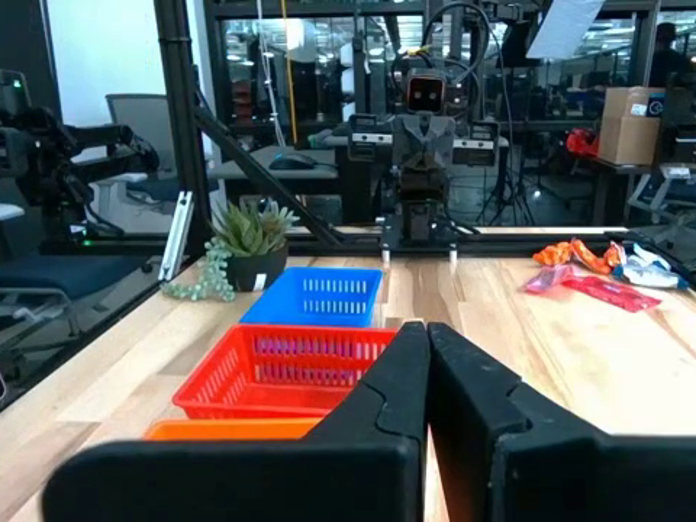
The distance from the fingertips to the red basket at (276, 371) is 34 cm.
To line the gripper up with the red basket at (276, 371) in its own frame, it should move 11 cm left and 18 cm down.
